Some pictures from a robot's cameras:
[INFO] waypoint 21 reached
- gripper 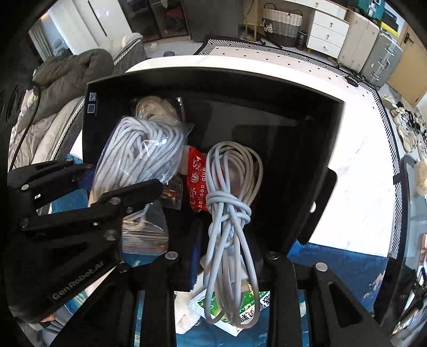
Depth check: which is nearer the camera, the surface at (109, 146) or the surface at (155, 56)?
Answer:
The surface at (109, 146) sits closer.
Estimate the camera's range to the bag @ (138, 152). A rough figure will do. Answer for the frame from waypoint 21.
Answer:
11 cm.
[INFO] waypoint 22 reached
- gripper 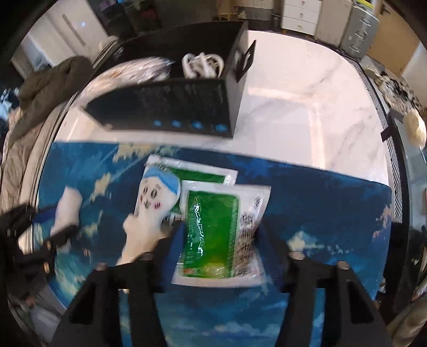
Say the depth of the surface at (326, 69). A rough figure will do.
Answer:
It's roughly 13 cm from the lens.
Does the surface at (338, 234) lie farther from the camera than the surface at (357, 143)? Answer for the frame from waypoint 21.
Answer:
No
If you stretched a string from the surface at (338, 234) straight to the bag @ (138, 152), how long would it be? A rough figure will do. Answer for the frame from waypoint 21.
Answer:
That's roughly 19 cm.
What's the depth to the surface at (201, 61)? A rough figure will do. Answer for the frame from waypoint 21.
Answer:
Estimated at 21 cm.
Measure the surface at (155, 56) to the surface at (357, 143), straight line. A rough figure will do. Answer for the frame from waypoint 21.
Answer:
It comes to 180 cm.
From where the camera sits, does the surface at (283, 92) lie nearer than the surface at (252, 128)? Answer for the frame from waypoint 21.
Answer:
Yes
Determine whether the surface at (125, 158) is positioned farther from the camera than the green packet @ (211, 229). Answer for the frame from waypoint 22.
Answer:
Yes
